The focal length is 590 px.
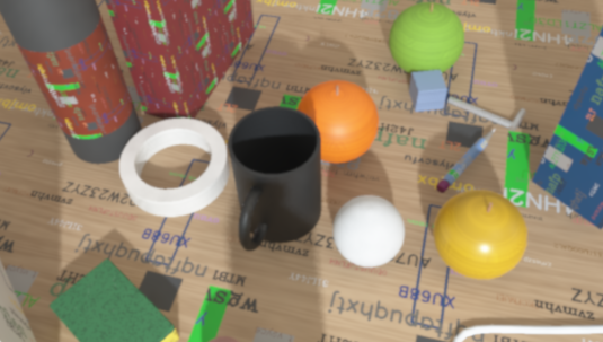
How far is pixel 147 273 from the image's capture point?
526 millimetres

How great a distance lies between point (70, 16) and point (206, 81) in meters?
0.191

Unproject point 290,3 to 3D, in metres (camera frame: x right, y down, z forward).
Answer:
(-0.015, -0.214, 0.755)

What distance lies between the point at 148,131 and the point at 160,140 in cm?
1.6

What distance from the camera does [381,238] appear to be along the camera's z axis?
18.93 inches

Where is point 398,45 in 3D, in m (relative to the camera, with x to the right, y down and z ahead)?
(0.102, -0.133, 0.629)

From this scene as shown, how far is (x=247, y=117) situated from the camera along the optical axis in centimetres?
50.2

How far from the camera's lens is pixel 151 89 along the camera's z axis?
605 millimetres

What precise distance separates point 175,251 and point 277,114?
15.7cm

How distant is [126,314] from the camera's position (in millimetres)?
474

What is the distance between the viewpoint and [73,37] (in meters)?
0.485

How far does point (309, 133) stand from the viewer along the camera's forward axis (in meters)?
0.511

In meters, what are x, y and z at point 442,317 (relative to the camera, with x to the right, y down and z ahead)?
(0.116, 0.121, 0.493)

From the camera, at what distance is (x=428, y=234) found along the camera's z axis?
542 mm

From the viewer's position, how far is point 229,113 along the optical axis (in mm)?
642
